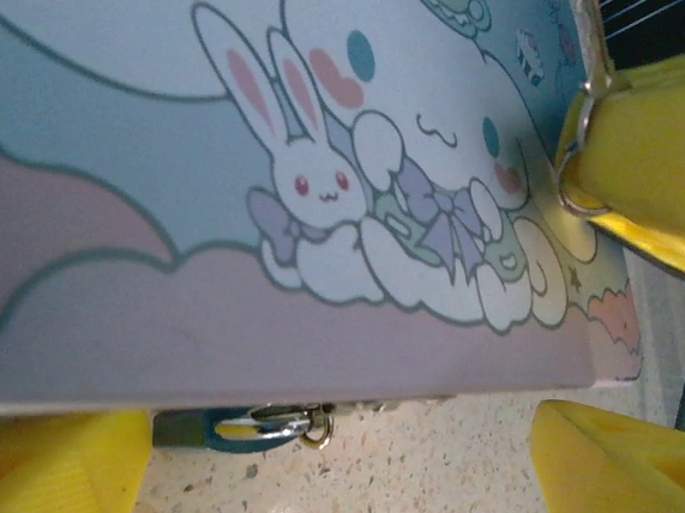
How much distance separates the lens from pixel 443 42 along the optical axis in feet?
0.277

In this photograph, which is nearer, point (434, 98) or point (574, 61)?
point (434, 98)

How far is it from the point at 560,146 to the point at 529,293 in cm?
2.7

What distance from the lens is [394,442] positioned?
0.156m

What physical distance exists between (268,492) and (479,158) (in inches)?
3.85

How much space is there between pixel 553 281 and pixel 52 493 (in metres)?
0.092

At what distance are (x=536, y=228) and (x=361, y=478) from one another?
9.5 cm

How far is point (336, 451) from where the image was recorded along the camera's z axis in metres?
0.139

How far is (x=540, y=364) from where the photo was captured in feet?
0.266

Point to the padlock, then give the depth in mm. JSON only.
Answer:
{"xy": [218, 428], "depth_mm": 88}

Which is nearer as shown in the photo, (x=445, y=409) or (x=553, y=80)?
(x=553, y=80)

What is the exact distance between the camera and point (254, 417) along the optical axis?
84 mm

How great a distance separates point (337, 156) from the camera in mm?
58

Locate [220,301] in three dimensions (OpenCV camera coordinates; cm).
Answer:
(-1.1, 0.4, 4.2)

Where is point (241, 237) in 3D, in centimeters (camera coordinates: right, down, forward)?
(-1.0, -0.2, 4.6)

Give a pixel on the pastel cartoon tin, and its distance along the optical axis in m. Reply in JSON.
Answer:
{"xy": [310, 145], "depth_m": 0.055}

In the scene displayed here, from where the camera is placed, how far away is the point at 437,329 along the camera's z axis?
0.063 meters

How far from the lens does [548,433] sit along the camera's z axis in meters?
0.088
